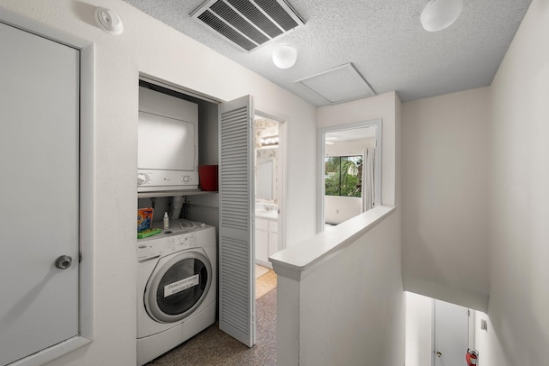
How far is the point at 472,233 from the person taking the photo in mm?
2489

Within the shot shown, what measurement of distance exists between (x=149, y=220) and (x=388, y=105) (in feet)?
8.64

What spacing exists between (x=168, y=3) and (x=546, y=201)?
2.19 metres

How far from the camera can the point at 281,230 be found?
2.49m

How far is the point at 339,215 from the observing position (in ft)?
18.3

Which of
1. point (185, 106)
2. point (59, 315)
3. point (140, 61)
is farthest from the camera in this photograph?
point (185, 106)

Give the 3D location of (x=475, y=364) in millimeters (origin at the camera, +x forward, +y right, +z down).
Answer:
(3127, 2779, 2511)

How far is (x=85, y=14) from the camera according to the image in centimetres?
107

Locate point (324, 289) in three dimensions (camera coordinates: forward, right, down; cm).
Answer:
(100, 22, 47)

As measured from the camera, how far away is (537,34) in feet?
3.75

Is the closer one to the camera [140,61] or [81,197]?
[81,197]

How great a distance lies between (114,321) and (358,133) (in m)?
4.36

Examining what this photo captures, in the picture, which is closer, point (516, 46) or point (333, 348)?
point (333, 348)

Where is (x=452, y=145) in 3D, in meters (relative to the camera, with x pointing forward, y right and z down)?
(2.58, 2.04, -0.43)

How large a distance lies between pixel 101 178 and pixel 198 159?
1.13 metres

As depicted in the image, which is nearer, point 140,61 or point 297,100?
point 140,61

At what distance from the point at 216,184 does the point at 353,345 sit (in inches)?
60.1

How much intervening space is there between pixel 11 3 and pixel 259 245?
3.00m

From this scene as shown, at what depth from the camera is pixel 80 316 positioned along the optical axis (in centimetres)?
108

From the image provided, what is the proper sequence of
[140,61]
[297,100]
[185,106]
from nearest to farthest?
[140,61] → [185,106] → [297,100]

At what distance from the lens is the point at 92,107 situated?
1081 millimetres

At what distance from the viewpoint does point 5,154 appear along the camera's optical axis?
2.87 ft

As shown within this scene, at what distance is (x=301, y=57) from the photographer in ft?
5.74
